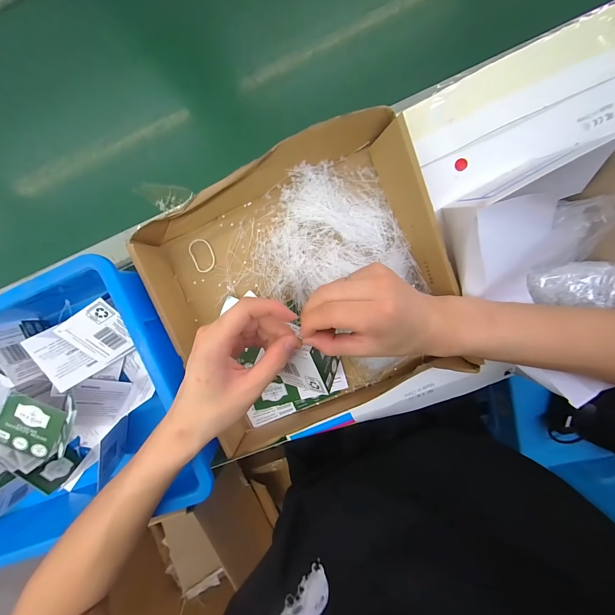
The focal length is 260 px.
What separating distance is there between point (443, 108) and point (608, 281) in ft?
0.793

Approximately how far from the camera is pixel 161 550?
0.979 m

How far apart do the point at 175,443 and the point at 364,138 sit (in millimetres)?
345

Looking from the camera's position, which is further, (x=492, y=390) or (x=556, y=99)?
(x=492, y=390)

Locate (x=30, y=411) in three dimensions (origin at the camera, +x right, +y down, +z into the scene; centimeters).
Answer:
(-30.6, 11.5, 29.2)

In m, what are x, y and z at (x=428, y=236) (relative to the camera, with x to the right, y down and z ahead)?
(0.122, -0.072, 0.266)

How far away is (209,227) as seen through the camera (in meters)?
0.323

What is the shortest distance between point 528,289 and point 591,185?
102 millimetres

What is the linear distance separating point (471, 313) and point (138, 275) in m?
0.332

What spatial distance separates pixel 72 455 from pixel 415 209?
525 mm

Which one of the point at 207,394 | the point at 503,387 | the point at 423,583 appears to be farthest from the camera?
the point at 503,387

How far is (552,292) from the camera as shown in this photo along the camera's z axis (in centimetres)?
26.2

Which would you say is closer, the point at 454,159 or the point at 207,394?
the point at 207,394

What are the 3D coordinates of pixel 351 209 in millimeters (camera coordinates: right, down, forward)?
(50, -112, 300)

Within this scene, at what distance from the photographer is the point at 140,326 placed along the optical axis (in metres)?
0.260

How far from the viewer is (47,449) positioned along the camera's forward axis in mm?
305

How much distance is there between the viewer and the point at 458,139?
299mm

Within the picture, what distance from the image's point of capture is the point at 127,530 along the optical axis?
0.227 m

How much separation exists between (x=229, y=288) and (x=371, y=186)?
8.21 inches

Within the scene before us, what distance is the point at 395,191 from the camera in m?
0.287

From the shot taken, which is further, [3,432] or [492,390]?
[492,390]

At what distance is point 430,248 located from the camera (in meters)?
0.272

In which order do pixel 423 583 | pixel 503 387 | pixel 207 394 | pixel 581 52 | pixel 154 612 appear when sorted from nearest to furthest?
pixel 207 394 → pixel 423 583 → pixel 581 52 → pixel 503 387 → pixel 154 612
